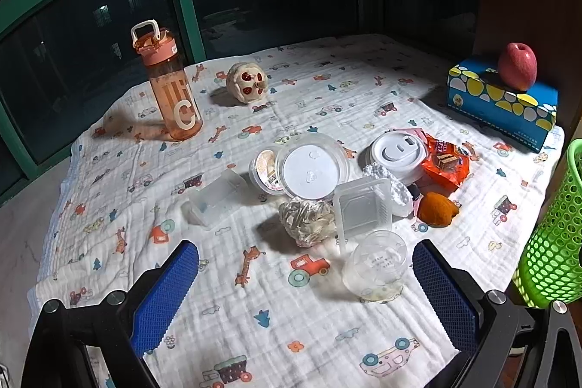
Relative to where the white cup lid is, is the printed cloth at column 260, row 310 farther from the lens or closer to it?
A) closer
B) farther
A
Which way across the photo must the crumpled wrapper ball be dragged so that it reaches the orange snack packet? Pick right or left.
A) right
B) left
A
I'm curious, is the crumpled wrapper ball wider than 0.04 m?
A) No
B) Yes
B
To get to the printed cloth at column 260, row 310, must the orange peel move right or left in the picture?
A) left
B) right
A
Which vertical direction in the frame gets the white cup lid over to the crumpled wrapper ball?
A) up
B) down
B
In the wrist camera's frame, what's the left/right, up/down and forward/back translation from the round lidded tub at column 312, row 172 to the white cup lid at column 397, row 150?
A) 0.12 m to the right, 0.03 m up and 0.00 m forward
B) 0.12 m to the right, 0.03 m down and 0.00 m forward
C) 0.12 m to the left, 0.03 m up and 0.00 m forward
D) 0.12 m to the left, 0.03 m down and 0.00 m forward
A
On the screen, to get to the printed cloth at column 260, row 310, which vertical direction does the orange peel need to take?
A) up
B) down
B
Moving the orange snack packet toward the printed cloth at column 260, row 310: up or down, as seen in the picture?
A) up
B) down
B
